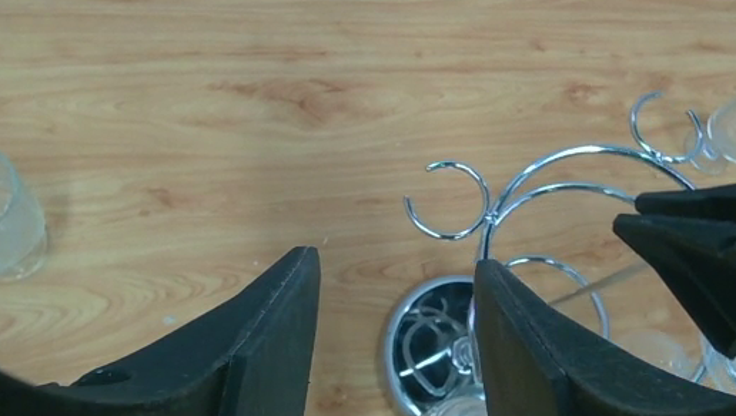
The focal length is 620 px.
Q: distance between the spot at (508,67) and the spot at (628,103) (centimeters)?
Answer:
15.1
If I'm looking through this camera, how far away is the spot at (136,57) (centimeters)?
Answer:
58.1
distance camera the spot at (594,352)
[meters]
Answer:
0.086
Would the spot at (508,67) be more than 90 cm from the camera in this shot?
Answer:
No.
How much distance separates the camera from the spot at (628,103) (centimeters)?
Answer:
69.6
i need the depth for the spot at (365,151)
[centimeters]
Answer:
59.8
